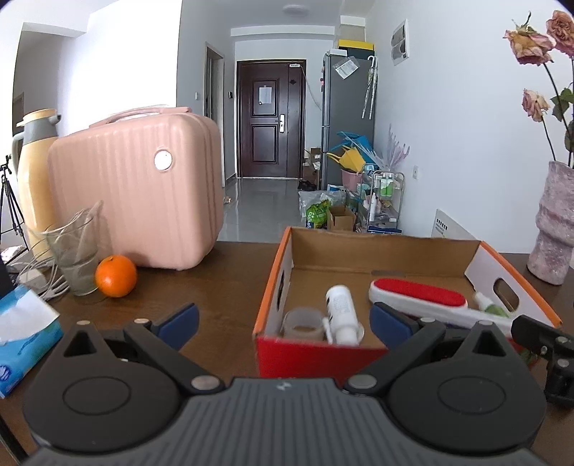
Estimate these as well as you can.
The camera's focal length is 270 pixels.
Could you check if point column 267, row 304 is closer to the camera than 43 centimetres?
yes
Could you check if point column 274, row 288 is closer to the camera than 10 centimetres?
no
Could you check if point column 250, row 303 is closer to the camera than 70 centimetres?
yes
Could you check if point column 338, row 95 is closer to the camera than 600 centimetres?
yes
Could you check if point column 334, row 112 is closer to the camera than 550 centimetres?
yes
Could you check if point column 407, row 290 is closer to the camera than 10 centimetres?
no
